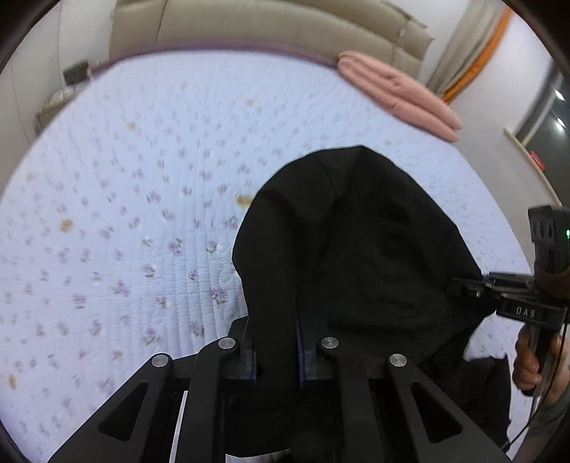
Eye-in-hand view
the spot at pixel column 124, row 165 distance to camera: 0.214 metres
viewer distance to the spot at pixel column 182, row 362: 0.067 metres
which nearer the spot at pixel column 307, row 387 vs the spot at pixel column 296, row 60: the spot at pixel column 307, row 387
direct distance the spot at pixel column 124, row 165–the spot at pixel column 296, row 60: 0.952 metres
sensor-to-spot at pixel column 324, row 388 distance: 0.062 metres
